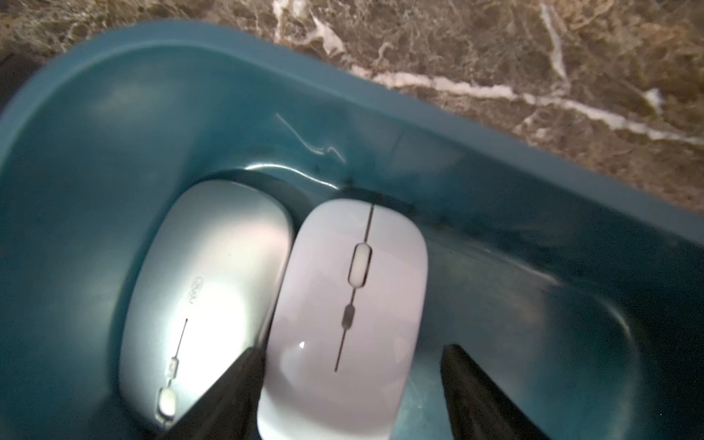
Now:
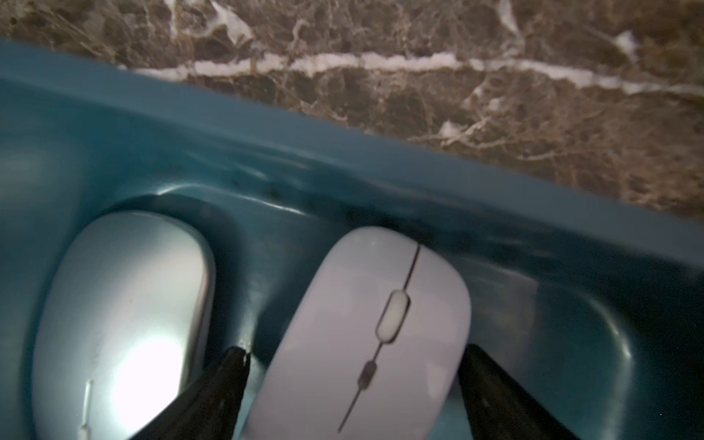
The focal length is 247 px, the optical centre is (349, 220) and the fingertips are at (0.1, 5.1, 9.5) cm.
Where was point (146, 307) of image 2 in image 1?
[240, 262]
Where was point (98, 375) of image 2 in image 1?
[192, 315]
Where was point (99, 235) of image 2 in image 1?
[202, 196]
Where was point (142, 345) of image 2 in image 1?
[231, 295]
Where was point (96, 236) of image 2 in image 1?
[199, 197]
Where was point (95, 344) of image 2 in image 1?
[195, 287]
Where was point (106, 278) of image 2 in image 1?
[206, 233]
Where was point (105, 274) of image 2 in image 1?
[206, 229]
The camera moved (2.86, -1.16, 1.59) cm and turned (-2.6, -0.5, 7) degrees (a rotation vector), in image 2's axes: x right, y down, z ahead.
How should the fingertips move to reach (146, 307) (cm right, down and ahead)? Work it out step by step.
Match in image 1: (240, 262)
Lens distortion: small
Corrected for the turn = (240, 262) rotated by (2.6, 0.5, -7) degrees = (249, 263)
Disparity in x = 249 - 146 = 103 px
Pixels from centre = 249 - 349 = -100 px
Depth = (focal length * move right - pixels from centre * move ahead) / disparity = (247 * 2.86 - (-100) * 1.59) / 103 = (706.42 - (-159)) / 103 = 865.42 / 103 = 8.4 cm
Right of the camera ≈ -6.9 cm
Down from the camera ≈ 2.8 cm
From the fingertips = (right, down, depth) - fingertips = (-6.9, 2.8, 8.4) - (0.1, 5.1, 9.5) = (-7.0, -2.3, -1.1) cm
Between the fingers? no
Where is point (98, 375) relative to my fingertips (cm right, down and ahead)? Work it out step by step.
Match in image 1: (192, 315)
Lens distortion: small
Corrected for the turn = (192, 315) rotated by (2.6, 0.5, -7) degrees = (210, 320)
Disparity in x = 210 - 98 = 112 px
Pixels from centre = 210 - 349 = -139 px
Depth = (focal length * move right - pixels from centre * move ahead) / disparity = (247 * 2.86 - (-139) * 1.59) / 112 = (706.42 - (-221.01)) / 112 = 927.43 / 112 = 8.3 cm
Right of the camera ≈ -8.5 cm
Down from the camera ≈ 4.9 cm
From the fingertips = (right, down, depth) - fingertips = (-8.5, 4.9, 8.3) - (0.1, 5.1, 9.5) = (-8.6, -0.2, -1.2) cm
Between the fingers? no
